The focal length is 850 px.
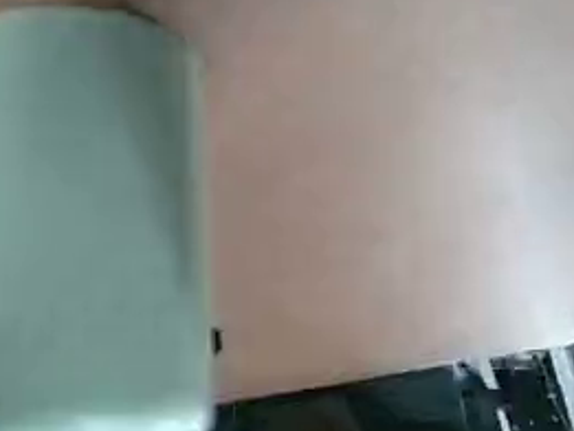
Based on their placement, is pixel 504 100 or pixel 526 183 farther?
pixel 526 183

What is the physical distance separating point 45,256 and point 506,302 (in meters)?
0.453

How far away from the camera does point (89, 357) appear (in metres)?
0.151

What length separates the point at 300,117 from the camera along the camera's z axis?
23.9cm

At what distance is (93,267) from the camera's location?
15.6cm

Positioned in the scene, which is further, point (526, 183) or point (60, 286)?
point (526, 183)

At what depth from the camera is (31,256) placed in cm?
15.3

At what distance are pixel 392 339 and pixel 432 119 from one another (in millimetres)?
401

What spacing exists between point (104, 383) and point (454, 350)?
622 millimetres

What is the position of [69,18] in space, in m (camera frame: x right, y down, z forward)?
(-0.044, -0.040, 0.165)

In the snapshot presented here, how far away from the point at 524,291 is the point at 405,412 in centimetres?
47.3

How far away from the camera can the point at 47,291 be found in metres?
0.152

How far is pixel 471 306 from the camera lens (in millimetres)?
565

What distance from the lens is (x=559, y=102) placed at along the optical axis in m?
0.266

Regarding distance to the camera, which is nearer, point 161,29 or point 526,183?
point 161,29

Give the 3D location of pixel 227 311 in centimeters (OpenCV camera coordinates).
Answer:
(-3.2, 5.0, 45.4)

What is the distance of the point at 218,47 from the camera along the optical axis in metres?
0.192

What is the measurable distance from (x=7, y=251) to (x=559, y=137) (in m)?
0.200

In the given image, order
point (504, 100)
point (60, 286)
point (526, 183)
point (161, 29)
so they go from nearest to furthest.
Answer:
point (60, 286)
point (161, 29)
point (504, 100)
point (526, 183)

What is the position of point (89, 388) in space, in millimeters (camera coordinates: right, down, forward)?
(-35, 30, 149)

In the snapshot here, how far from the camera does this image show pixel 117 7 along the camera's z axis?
16.9 cm

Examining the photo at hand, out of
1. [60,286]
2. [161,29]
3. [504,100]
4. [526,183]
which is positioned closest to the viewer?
[60,286]

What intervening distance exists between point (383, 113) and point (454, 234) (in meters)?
0.150
